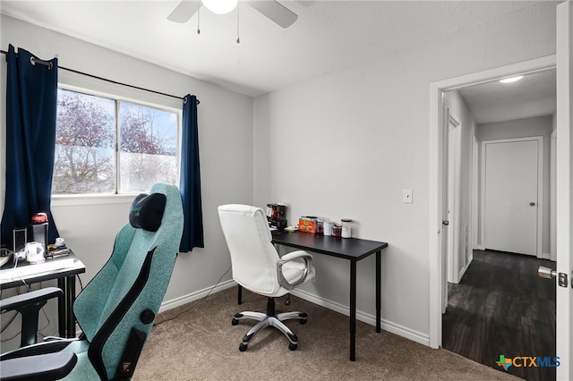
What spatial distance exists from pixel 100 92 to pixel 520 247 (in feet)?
21.3

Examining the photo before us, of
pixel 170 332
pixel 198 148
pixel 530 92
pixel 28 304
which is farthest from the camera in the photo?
pixel 530 92

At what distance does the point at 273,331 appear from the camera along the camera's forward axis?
2.35 metres

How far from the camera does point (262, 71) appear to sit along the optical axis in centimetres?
277

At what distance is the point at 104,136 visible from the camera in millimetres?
2373

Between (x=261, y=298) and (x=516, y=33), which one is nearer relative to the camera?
(x=516, y=33)

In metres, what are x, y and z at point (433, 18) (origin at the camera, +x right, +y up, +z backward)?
(1.00, 1.17, -1.87)

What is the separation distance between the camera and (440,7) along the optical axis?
1.76 m

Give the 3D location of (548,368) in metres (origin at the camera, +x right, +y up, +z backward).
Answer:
(1.81, -1.24, -1.90)

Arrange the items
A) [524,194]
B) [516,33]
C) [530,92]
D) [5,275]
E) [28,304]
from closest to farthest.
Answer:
[28,304] → [5,275] → [516,33] → [530,92] → [524,194]

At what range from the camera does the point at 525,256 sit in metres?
4.77

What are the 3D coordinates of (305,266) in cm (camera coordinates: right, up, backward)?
(16, -63, -227)

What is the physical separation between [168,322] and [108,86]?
213cm

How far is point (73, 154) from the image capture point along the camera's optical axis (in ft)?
7.24

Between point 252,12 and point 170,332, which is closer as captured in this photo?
point 252,12

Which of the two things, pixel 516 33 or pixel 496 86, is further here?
pixel 496 86

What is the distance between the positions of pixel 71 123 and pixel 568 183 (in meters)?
3.05

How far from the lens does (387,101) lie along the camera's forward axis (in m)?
2.41

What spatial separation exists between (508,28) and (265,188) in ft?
8.57

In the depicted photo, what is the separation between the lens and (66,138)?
217 cm

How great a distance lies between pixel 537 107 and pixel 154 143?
5326mm

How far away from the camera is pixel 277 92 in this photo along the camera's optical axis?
330 cm

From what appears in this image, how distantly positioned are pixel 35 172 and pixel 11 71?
0.67 metres
